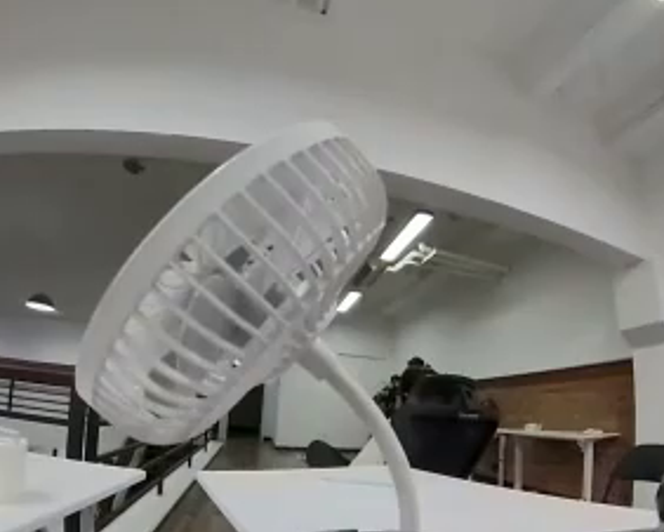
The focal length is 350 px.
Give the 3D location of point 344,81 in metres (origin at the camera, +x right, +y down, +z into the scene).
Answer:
(0.065, -1.071, 2.017)

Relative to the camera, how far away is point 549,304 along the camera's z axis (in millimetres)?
3404

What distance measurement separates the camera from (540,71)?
2211mm

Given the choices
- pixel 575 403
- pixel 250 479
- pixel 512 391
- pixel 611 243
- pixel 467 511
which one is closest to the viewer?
pixel 467 511

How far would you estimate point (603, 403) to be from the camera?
2.503 meters

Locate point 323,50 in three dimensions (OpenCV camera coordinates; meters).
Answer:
(-0.059, -1.311, 2.082)

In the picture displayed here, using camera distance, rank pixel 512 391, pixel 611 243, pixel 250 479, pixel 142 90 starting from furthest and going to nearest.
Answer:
pixel 512 391
pixel 611 243
pixel 142 90
pixel 250 479

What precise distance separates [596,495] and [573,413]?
83.0cm

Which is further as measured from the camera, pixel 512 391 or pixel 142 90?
pixel 512 391

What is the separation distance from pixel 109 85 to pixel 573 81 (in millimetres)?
2969

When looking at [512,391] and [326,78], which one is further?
[512,391]

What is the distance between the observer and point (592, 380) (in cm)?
270.6

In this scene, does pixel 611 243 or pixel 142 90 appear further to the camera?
pixel 611 243

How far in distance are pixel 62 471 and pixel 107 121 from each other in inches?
66.13

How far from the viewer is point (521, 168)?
2.100m

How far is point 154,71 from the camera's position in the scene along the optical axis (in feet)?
5.888

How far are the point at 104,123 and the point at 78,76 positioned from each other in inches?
18.13

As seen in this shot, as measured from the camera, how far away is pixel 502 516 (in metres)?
0.437

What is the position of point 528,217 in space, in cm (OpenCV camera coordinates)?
(118.2, -33.3, 202.3)

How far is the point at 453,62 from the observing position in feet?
7.606

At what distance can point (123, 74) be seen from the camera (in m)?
1.759

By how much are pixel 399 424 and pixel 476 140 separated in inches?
70.03

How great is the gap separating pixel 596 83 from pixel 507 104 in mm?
785
